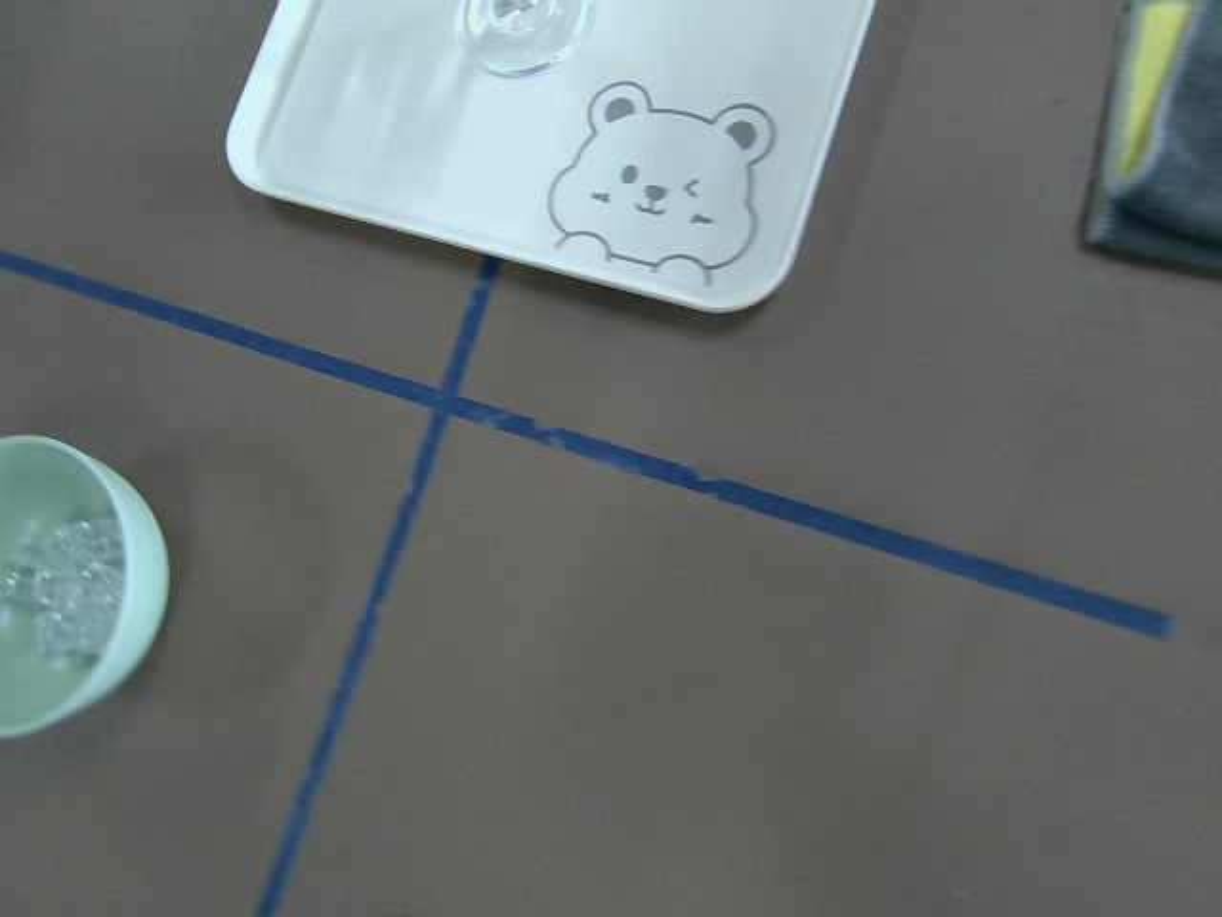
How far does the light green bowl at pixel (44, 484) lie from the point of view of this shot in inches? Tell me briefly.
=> The light green bowl at pixel (44, 484) sits about 17.8 in away.
